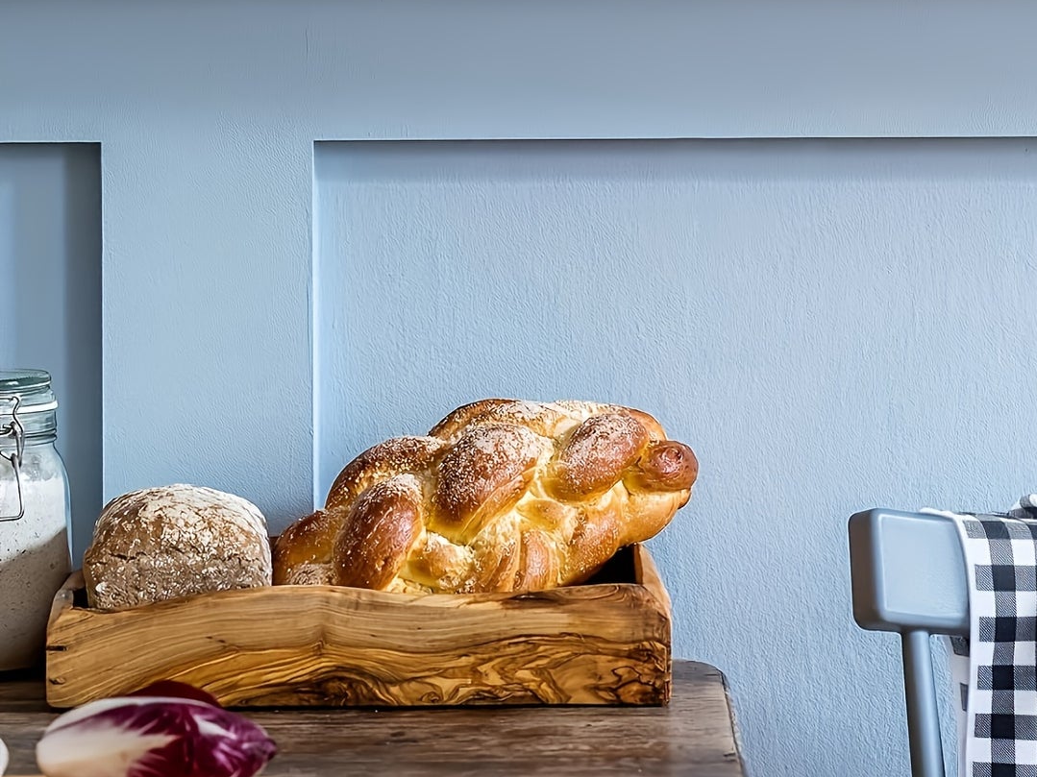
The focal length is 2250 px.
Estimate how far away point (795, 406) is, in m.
1.425
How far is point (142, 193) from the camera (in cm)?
138.3
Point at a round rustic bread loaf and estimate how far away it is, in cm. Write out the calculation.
Pixel: (175, 547)
Opposite edges: (82, 561), (267, 532)
Size in pixels = √((267 - 82)² + (561 - 532)²) = 187 px
Physical size ≈ 9.9 cm
Depth = focal length · physical size / size in pixels = 2250 · 9.9 / 187 = 119.1 cm
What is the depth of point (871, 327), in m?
1.425
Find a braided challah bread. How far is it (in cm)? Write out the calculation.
Pixel: (495, 503)
Opposite edges: (274, 548), (695, 461)
Size in pixels = √((695 - 274)² + (548 - 461)²) = 430 px
Physical size ≈ 23.5 cm
Depth = focal length · physical size / size in pixels = 2250 · 23.5 / 430 = 123.0 cm
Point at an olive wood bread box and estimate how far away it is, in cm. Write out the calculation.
Pixel: (377, 647)
Opposite edges: (52, 651), (668, 639)
Size in pixels = √((668 - 52)² + (651 - 639)²) = 616 px
Physical size ≈ 32.2 cm
Depth = focal length · physical size / size in pixels = 2250 · 32.2 / 616 = 117.6 cm
